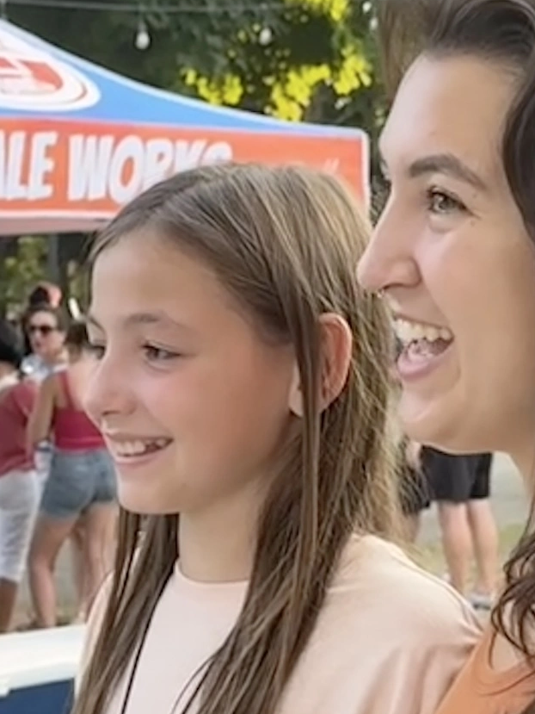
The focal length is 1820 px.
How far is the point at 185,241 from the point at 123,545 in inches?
12.9

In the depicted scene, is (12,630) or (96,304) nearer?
(96,304)

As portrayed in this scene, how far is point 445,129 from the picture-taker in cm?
120

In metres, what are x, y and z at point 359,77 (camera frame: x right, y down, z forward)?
(0.88, -2.63, 17.44)

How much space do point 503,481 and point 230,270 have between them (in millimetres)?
14423

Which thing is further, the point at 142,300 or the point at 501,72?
the point at 142,300

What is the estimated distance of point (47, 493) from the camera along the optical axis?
8168 millimetres

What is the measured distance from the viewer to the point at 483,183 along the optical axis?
1.17 metres

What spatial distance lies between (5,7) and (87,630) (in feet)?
44.7

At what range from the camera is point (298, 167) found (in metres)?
1.80

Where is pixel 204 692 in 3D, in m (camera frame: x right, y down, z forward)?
(-0.05, 0.28, 1.52)

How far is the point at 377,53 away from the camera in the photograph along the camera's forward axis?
1.51 metres

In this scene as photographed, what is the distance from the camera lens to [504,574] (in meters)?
1.27

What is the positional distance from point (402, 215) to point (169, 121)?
4.85 m

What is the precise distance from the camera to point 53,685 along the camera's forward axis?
594 cm

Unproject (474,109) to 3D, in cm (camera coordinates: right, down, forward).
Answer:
(13, -16, 119)

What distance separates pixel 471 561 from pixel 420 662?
749 cm

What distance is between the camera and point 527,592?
1.17 m

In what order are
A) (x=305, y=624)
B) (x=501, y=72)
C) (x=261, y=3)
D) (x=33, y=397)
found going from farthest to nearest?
1. (x=261, y=3)
2. (x=33, y=397)
3. (x=305, y=624)
4. (x=501, y=72)

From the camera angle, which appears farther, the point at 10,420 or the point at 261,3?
the point at 261,3

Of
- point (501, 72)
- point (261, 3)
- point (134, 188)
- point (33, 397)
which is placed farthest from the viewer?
point (261, 3)

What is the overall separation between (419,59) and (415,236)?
131mm

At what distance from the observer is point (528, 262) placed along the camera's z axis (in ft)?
3.79
